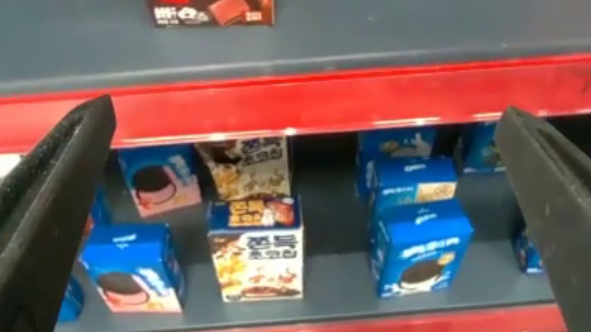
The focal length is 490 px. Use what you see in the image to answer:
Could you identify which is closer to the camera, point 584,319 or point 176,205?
point 584,319

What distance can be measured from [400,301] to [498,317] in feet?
0.43

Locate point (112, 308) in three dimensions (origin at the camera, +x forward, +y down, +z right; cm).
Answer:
(65.1, 19.0, -24.4)

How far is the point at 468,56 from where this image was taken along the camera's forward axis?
1.107 feet

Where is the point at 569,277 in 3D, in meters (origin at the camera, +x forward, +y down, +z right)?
(0.097, 0.021, 0.052)

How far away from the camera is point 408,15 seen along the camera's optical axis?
36.6 cm

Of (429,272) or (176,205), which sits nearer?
(429,272)

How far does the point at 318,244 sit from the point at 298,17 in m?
0.42

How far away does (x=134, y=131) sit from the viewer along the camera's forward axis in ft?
1.08

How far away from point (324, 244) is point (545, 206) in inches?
24.63

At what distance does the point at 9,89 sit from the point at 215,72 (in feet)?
0.46

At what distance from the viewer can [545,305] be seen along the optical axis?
0.67 meters

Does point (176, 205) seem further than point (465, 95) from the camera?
Yes

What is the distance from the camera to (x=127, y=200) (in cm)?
77.1

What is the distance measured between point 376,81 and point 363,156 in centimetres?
38.7

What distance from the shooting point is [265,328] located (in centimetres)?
65.3

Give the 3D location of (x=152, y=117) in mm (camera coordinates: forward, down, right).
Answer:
(325, -32, -95)

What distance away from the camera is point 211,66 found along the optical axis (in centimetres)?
32.5

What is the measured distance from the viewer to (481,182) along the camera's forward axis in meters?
0.79

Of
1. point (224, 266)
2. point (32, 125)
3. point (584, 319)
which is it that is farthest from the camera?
point (224, 266)

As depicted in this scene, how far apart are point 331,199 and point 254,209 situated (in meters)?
0.21

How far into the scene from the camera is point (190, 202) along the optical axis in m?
0.77

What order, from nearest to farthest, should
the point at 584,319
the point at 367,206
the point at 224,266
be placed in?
1. the point at 584,319
2. the point at 224,266
3. the point at 367,206
